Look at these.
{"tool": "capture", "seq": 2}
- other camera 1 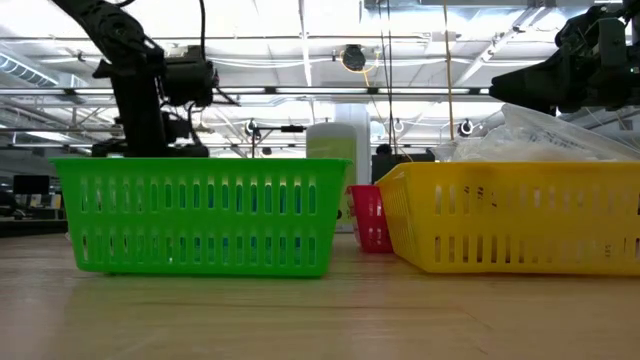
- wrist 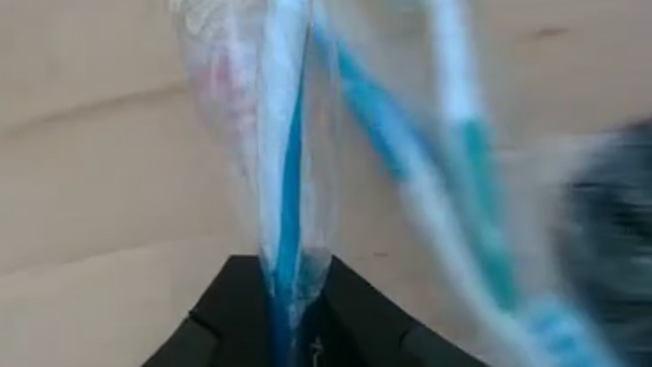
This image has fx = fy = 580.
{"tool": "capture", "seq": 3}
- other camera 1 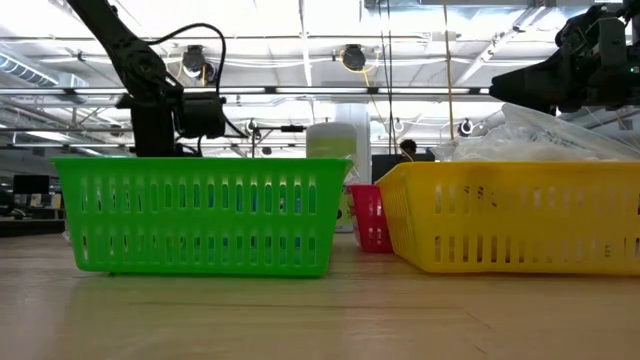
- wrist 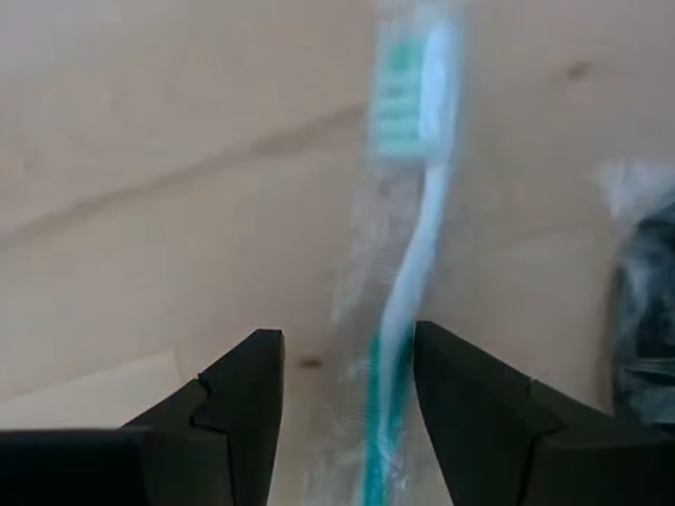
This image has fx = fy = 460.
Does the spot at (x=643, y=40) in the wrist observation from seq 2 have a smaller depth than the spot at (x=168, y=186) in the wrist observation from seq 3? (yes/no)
No
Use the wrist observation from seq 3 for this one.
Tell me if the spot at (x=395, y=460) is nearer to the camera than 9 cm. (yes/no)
No
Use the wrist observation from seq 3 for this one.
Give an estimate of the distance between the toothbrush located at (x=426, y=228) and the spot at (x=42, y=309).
11 cm
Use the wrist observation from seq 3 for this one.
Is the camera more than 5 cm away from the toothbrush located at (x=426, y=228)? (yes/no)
Yes
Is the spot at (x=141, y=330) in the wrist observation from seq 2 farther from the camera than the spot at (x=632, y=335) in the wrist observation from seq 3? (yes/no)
Yes
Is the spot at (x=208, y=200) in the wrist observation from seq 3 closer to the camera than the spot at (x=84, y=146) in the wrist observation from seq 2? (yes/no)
Yes
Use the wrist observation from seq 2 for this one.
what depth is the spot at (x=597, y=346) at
16 cm
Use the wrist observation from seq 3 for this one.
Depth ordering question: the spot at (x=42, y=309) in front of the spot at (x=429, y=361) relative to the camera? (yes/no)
No
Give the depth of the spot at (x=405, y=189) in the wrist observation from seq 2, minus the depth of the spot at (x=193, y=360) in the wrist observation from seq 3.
5 cm
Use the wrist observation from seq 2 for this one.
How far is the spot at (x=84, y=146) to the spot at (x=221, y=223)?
5 cm
